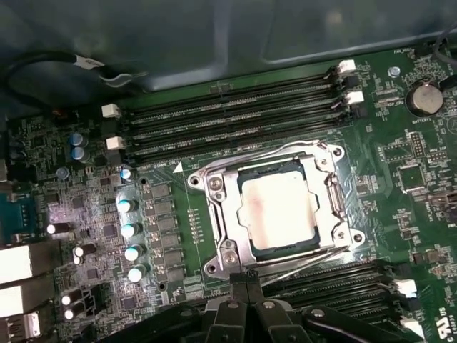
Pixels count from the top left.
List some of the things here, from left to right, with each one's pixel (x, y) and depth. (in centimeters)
- black cable: [26, 59], 12.4 cm
- green computer motherboard: [141, 231], 17.7 cm
- silver CPU processor: [268, 211], 17.2 cm
- black cable: [443, 58], 17.7 cm

